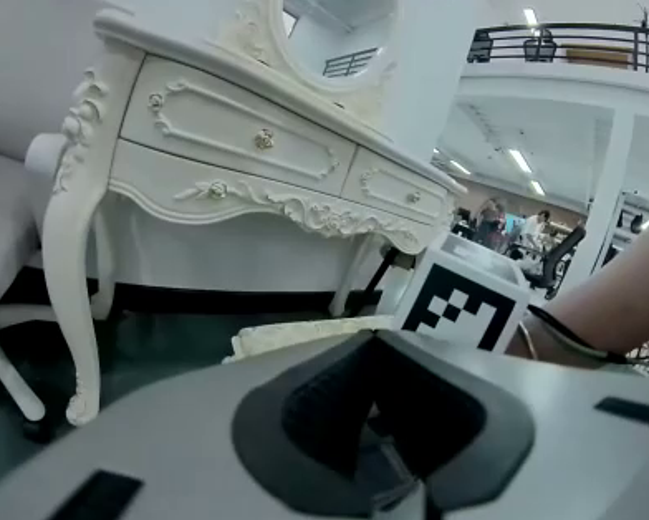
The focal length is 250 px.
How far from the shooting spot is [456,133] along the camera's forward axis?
4.038 meters

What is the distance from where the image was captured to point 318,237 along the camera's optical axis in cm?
107.5

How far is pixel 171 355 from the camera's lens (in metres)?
0.744

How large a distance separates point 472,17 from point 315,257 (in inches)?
63.78

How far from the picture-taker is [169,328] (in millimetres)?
826

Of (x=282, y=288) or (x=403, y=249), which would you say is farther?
(x=282, y=288)

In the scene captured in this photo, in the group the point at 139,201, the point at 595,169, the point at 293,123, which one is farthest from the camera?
the point at 595,169

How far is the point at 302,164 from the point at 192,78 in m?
0.227

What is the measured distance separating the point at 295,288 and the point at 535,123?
3.947 meters

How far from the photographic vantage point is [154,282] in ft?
2.669

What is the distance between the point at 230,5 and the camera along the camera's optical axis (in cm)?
47.3

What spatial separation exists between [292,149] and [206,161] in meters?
0.145

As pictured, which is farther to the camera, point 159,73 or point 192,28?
point 192,28

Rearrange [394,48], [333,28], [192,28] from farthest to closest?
[394,48] > [333,28] > [192,28]

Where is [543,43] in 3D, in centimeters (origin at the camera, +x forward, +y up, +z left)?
(165.0, 269.0, -277.6)

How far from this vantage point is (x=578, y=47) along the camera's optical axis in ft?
4.190

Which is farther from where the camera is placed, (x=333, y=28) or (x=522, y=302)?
(x=333, y=28)

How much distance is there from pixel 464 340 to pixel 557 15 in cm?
565.8

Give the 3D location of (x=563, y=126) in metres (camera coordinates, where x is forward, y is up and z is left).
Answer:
(2.063, 1.652, -3.168)

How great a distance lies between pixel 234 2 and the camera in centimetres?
47.1

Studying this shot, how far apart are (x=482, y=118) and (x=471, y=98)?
2.549ft

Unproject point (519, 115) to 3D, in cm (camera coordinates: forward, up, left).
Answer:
(242.8, 195.1, -270.5)

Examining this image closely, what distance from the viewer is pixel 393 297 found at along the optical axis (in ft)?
5.220
